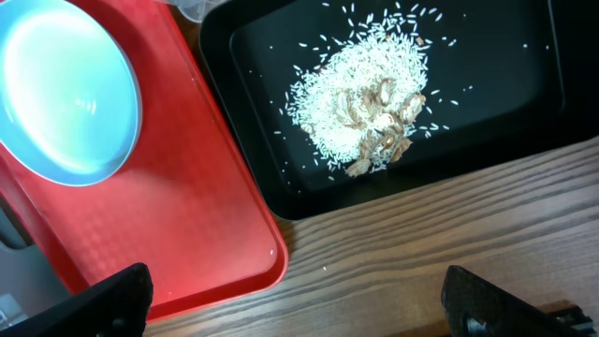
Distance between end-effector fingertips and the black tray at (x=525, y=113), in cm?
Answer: about 25.8 centimeters
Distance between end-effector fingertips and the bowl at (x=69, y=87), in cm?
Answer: about 34.0 centimeters
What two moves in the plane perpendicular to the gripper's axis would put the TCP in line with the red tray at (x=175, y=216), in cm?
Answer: left: 13.7 centimeters / down: 12.0 centimeters
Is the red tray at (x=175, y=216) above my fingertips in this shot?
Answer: yes
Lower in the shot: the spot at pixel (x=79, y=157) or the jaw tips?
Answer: the jaw tips
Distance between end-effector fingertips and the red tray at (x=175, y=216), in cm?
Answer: about 28.1 centimeters
